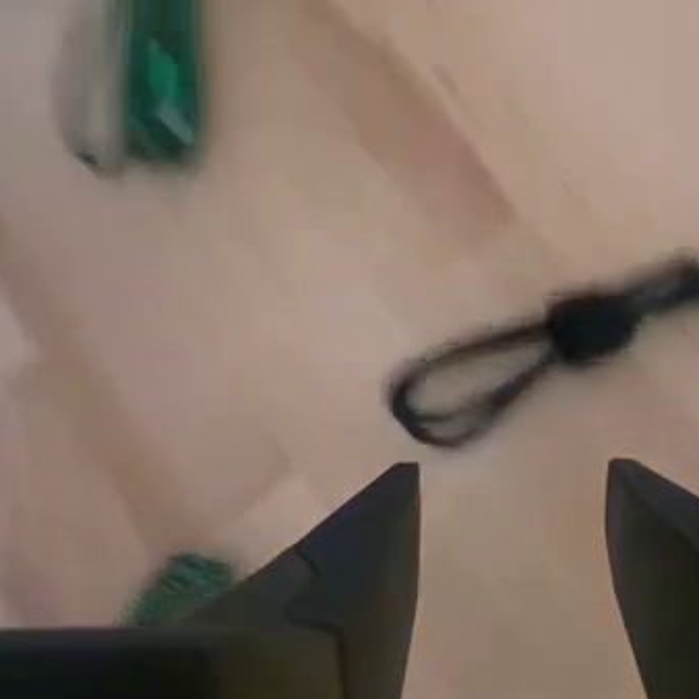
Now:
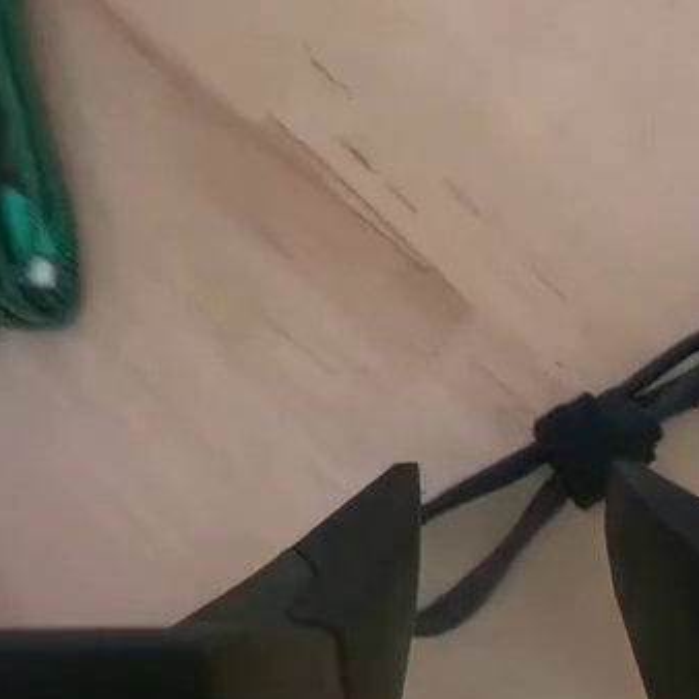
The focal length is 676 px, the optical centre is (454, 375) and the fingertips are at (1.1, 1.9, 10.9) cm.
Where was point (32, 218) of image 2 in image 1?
[171, 77]
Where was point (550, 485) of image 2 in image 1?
[548, 353]
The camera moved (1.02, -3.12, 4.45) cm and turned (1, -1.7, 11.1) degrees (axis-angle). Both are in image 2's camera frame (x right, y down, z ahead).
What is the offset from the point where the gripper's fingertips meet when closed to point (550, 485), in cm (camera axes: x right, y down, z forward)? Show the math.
In image 1: (548, 353)
Lens distortion: small
With the camera's turn undone = (548, 353) rotated by (-1, 1.7, -11.1) degrees = (563, 345)
Disparity in y = 345 - 485 = -140 px
Pixels from centre = 345 - 375 = -30 px
Depth = (focal length · move down - pixels from centre · move ahead) / disparity = (676 · (-3.12) - (-30) · 4.45) / (-140) = (-2109.12 - (-133.5)) / (-140) = -1975.62 / (-140) = 14.1 cm
Right of the camera = (x - centre x) · depth / focal length = (550 - 454) · 14.1 / 676 = 2.0 cm
Down from the camera = (y - centre y) · depth / focal length = (485 - 375) · 14.1 / 676 = 2.3 cm
From the fingertips = (right, down, depth) - fingertips = (2.0, 2.3, 14.1) - (1.1, 1.9, 10.9) = (0.9, 0.4, 3.2) cm
Between the fingers? no
